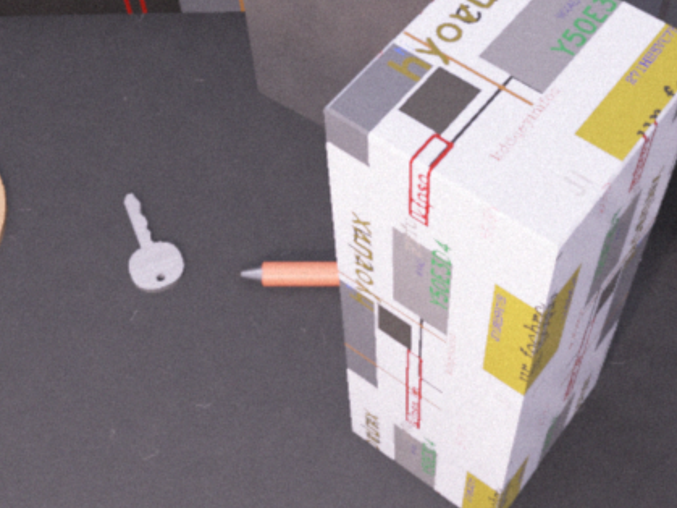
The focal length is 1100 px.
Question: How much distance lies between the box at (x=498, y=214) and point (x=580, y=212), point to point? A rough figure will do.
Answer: I get 2 cm.

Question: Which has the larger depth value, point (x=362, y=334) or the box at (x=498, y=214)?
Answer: Point (x=362, y=334).

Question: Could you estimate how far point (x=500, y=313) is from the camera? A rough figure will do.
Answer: Roughly 28 cm.

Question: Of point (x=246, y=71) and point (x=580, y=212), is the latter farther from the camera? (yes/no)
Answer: No.

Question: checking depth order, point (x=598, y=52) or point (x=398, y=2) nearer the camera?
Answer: The closer one is point (x=598, y=52).

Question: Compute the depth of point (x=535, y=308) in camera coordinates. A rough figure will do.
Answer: Roughly 27 cm from the viewpoint.

